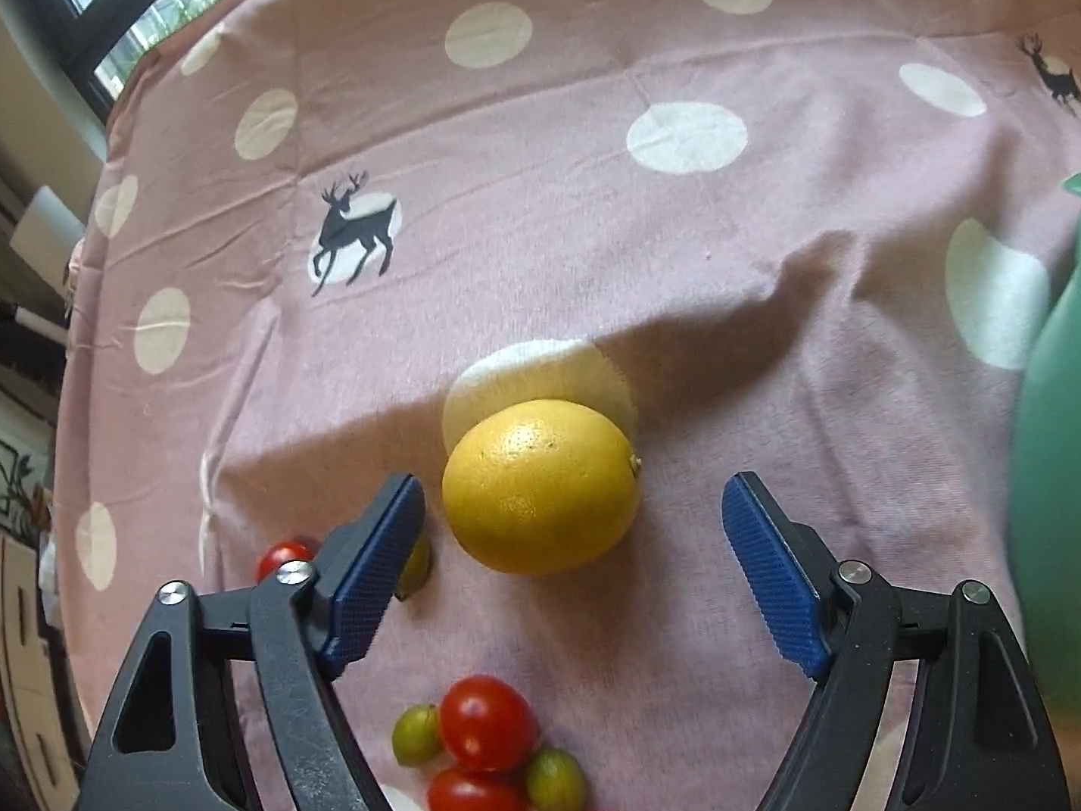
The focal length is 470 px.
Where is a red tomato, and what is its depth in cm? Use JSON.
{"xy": [487, 725], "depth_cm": 9.8}
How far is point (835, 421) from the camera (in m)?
0.12
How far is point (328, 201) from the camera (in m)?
0.27
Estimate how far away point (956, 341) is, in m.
0.13
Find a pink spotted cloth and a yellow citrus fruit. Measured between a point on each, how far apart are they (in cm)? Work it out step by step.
Pink spotted cloth: at (714, 137), depth ≈ 22.1 cm
Yellow citrus fruit: at (542, 482), depth ≈ 11.5 cm
Offset across the image ≈ 16.8 cm
Depth offset = 22.1 - 11.5 = 10.6 cm
Straight-line distance = √(offset across the image² + depth offset²) = √(16.8² + 10.6²) = 19.9 cm
